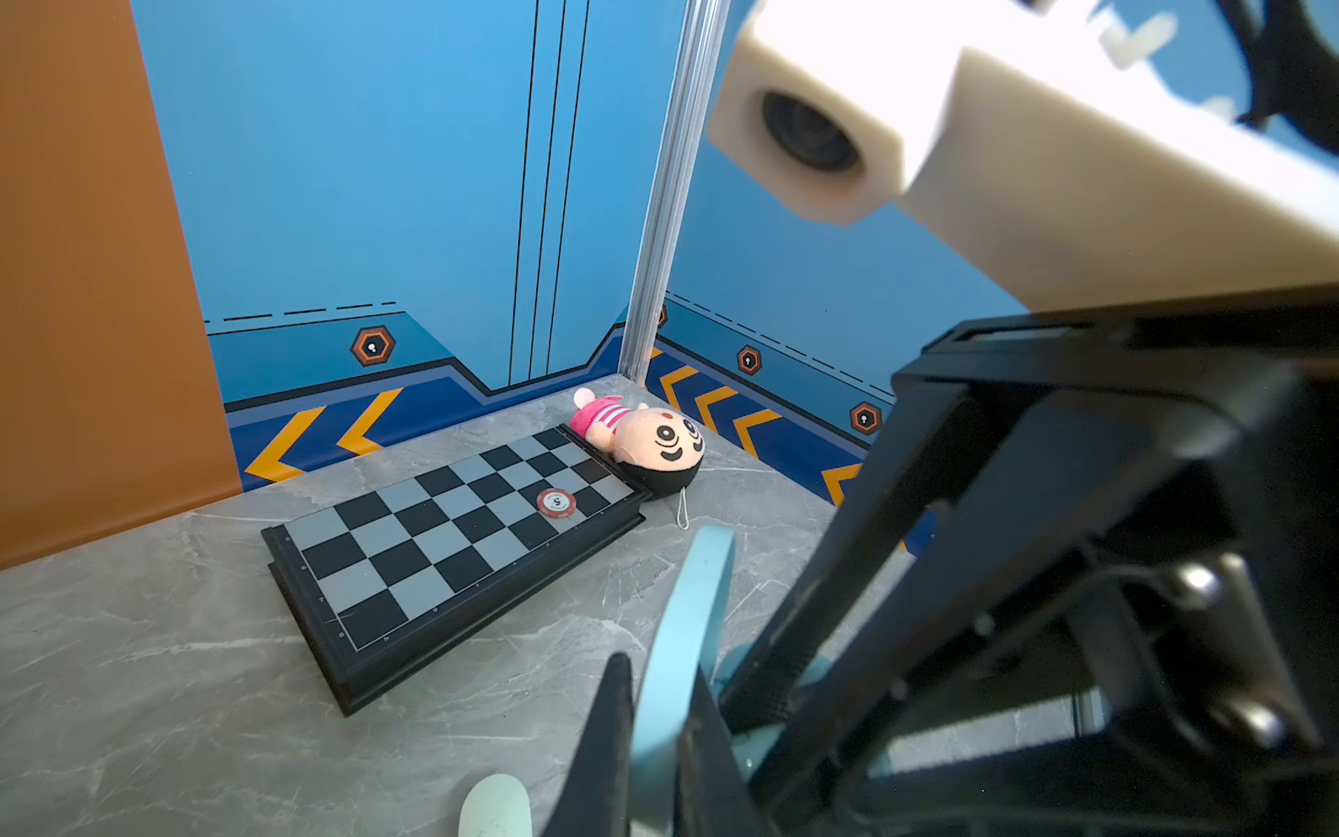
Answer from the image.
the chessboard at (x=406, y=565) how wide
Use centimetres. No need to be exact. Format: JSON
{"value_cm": 16}
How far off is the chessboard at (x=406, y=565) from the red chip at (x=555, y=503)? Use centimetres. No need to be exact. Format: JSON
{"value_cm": 14}
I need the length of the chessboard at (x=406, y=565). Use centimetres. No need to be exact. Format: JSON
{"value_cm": 31}
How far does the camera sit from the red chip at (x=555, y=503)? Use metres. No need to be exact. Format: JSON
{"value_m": 0.48}
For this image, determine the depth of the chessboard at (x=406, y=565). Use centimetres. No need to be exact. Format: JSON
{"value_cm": 39}
